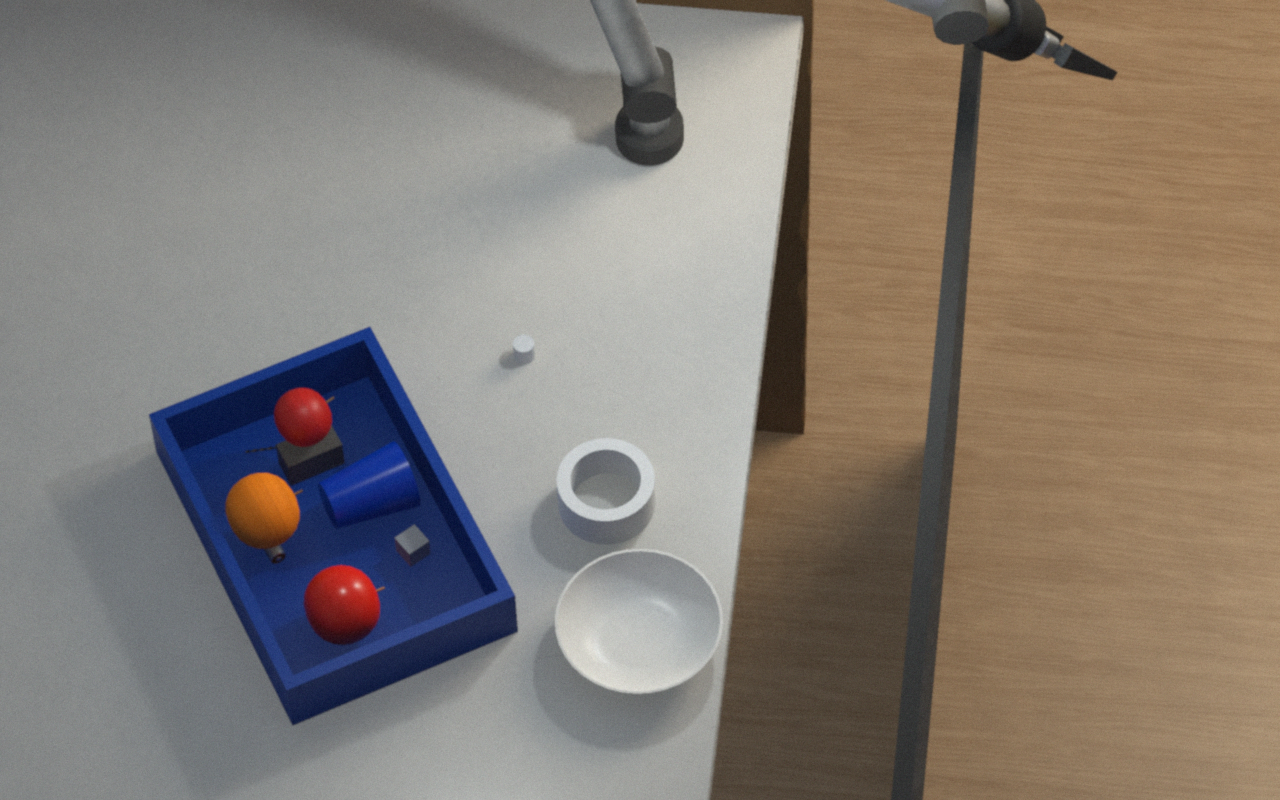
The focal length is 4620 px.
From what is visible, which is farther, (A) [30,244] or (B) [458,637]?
(A) [30,244]

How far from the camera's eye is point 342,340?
5021mm

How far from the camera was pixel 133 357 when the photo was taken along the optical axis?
200.94 inches

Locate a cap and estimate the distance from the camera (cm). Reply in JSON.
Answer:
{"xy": [523, 349], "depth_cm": 507.1}

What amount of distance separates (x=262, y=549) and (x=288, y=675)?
8.45 inches

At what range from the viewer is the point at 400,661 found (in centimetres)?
483.9

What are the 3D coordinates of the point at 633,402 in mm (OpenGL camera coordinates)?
(-7, -3, -5059)

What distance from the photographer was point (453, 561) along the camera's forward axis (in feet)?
16.232

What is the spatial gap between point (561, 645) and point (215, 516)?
421 millimetres

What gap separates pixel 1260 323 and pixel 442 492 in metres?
1.634

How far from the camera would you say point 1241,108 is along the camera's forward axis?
20.900ft

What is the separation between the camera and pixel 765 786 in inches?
228.36

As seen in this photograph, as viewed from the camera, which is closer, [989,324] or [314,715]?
[314,715]

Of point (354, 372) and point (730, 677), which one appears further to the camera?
point (730, 677)

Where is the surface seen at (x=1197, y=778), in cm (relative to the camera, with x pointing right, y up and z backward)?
(69.9, -47.4, -579.5)

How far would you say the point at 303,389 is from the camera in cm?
495.7

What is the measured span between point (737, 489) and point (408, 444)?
0.360 metres

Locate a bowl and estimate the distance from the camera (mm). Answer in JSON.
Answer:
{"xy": [638, 621], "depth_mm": 4901}

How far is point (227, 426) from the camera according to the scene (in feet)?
16.514
